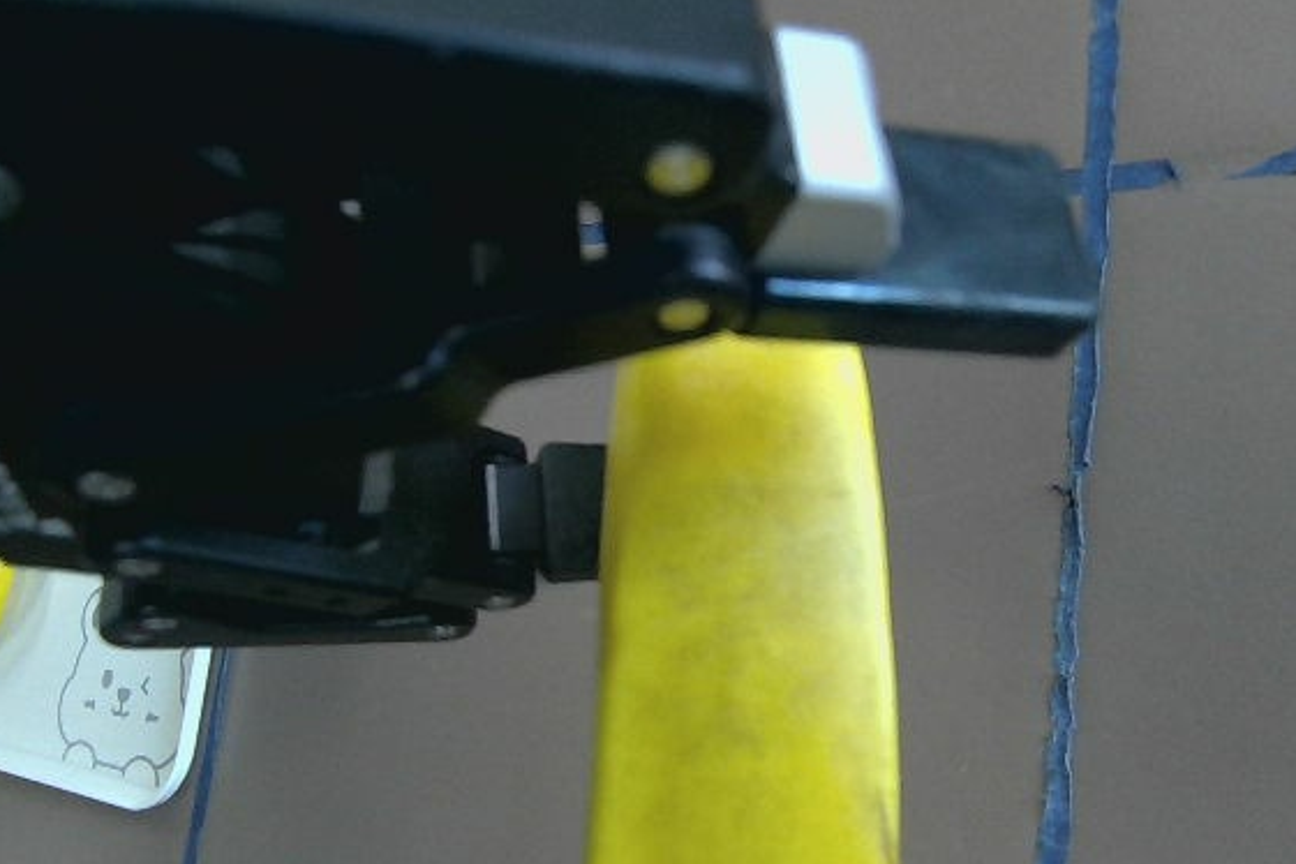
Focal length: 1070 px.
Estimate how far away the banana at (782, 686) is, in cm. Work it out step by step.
True size ≈ 3.5 cm
Edges: (602, 680), (897, 691)
Size in the image = √((897 − 602)² + (691 − 680)²) = 295 px
Distance from the camera = focal length × true size ÷ size in the image = 1070 × 3.5 ÷ 295 = 12.7 cm
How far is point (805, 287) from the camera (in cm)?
9.8
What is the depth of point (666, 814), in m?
0.12
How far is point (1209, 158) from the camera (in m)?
0.35
